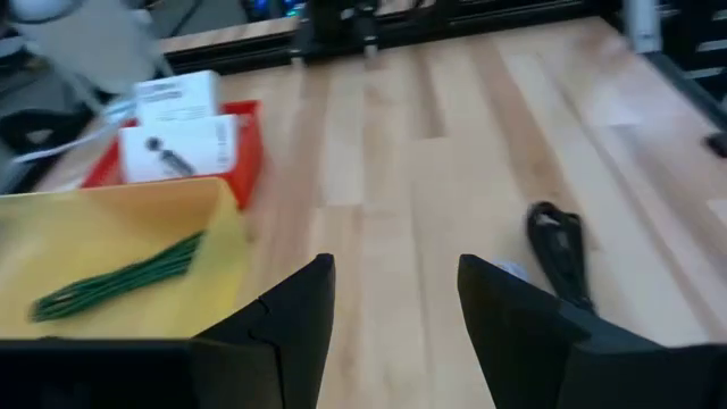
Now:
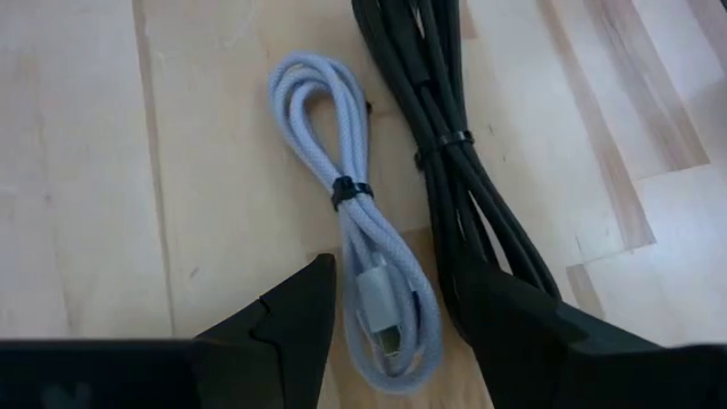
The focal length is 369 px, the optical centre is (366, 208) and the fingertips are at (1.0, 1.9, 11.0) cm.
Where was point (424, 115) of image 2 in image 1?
[566, 287]
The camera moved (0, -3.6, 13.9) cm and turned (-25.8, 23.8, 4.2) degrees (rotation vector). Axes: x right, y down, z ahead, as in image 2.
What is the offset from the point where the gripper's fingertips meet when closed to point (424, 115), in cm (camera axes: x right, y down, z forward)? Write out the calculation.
In image 1: (566, 287)
Lens distortion: small
Without the rotation = (566, 287) rotated by (25.8, -23.8, -4.2) degrees = (394, 108)
Shift in x = 394 - 424 = -30 px
Pixels from centre = 394 - 366 = 28 px
Depth = (focal length * move right - pixels from centre * move ahead) / shift = (369 * 0 - 28 * 13.9) / (-30) = (0 - 389.2) / (-30) = -389.2 / (-30) = 13.0 cm
Right of the camera = (x - centre x) * depth / focal length = (424 - 366) * 13.0 / 369 = 2.0 cm
Down from the camera = (y - centre y) * depth / focal length = (115 - 208) * 13.0 / 369 = -3.3 cm
Offset = (right, down, depth) - fingertips = (2.0, -3.3, 13.0) - (1.0, 1.9, 11.0) = (1.0, -5.2, 2.0) cm
If I closed now, would that point be between the fingertips? no
